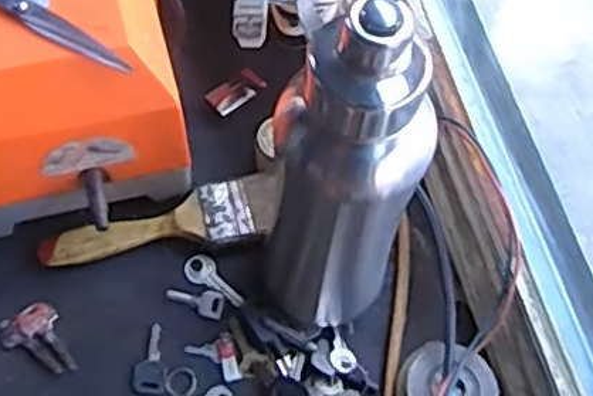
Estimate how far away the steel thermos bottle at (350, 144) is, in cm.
46.0
